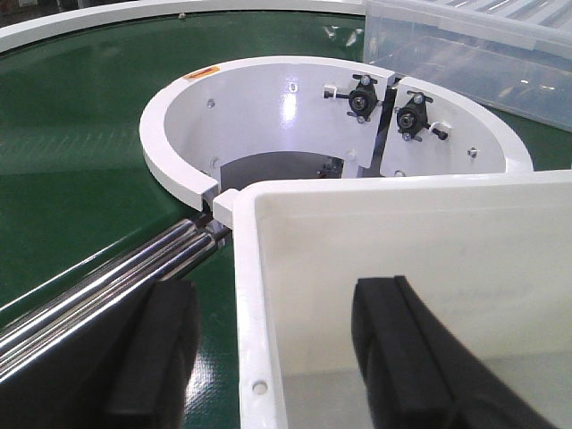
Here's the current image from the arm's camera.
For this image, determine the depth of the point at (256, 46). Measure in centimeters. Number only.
118.8
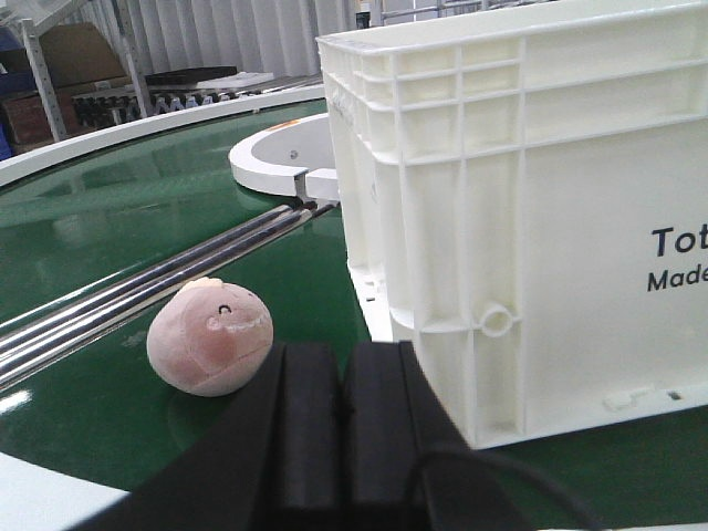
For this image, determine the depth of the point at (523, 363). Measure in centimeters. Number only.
29.3
